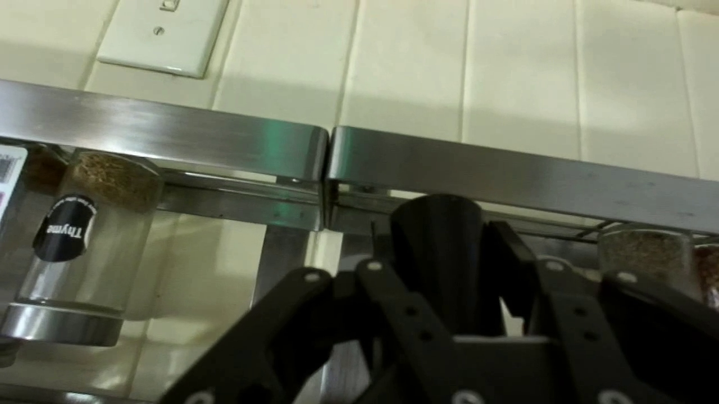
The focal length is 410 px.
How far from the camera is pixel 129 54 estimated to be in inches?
10.63

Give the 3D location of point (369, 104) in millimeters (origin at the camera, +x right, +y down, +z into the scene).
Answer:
(5, -67, 276)

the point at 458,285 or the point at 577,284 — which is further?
the point at 458,285

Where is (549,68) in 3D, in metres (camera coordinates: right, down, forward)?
(0.134, -0.097, 0.296)

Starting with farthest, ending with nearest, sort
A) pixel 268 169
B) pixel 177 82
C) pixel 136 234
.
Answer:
pixel 177 82 → pixel 136 234 → pixel 268 169

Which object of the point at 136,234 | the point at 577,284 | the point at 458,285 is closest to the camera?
the point at 577,284

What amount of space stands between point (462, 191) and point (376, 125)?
0.12 meters

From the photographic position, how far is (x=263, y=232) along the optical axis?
242 mm

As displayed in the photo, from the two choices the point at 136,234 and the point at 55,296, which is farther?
the point at 136,234

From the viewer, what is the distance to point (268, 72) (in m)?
0.28

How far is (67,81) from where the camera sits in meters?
0.27

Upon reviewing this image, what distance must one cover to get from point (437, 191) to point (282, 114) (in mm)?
142

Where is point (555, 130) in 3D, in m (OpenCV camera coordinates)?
(0.132, -0.050, 0.281)

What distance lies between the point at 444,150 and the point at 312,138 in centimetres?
5.5

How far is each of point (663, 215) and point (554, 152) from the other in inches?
4.41

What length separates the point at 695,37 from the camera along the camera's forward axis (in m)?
0.32

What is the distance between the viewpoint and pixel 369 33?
0.29m

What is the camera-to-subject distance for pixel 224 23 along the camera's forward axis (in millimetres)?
287

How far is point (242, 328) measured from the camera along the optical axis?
0.316 feet

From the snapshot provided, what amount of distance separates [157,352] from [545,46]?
1.055ft

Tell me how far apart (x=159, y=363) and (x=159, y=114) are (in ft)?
0.43

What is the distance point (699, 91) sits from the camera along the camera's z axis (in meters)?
0.30

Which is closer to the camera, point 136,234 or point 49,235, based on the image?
point 49,235
